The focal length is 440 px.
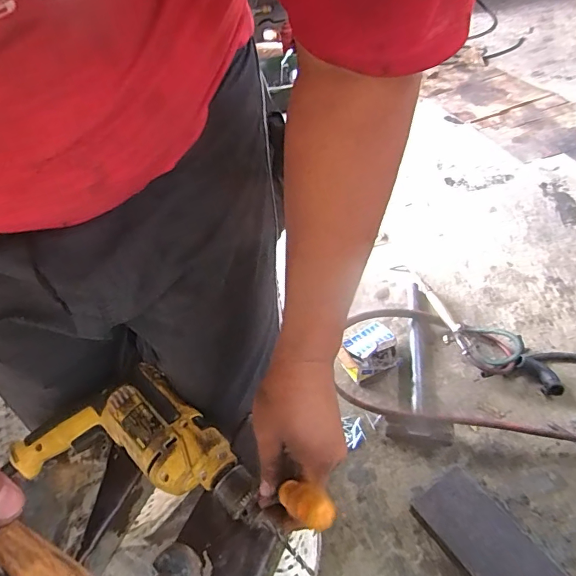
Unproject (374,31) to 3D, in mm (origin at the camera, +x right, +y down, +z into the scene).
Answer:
(48, -142, 242)

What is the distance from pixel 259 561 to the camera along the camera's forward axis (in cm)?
42.0

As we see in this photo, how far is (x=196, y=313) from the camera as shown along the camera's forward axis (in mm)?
430

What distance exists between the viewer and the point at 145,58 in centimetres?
26.0

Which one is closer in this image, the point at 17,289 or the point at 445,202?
the point at 17,289

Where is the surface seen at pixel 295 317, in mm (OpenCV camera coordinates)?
(6, 24, 364)

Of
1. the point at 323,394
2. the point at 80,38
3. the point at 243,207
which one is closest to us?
the point at 80,38

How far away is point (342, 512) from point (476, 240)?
932 millimetres

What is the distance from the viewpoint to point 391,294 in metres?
1.303

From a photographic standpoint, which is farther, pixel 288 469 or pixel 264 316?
pixel 264 316

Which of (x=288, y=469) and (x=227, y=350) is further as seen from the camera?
(x=227, y=350)

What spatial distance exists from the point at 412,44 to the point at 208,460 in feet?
1.335

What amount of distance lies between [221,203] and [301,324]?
0.134 metres

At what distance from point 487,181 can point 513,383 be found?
0.809 m

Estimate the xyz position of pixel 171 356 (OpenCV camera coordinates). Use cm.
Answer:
(-12.4, 7.3, 46.6)

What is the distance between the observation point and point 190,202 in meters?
0.387

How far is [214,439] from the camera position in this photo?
0.467 metres

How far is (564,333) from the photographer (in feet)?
3.806

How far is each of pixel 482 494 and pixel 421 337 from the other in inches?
15.99

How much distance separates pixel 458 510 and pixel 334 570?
0.266m

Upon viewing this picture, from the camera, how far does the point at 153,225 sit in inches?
15.13

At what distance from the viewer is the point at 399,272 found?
1331 millimetres

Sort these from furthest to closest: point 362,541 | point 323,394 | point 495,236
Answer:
point 495,236
point 362,541
point 323,394
